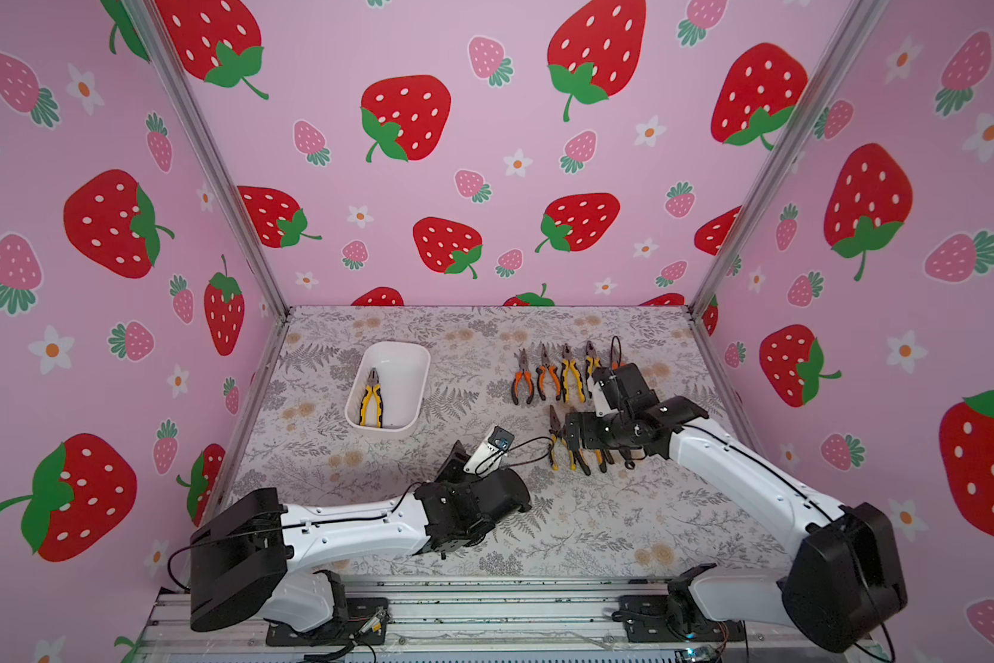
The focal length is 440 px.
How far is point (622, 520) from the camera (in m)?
0.87
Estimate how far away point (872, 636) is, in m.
0.74
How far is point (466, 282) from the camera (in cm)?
119.6
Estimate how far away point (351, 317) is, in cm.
121.3
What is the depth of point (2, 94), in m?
0.52
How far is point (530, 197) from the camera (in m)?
1.01
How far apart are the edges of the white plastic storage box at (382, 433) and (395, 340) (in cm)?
22.5
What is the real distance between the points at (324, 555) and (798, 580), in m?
0.48
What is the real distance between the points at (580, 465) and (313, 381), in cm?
65.9
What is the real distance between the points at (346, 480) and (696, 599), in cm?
65.8
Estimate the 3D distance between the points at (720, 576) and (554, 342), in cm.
65.4
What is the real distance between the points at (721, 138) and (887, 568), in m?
0.82
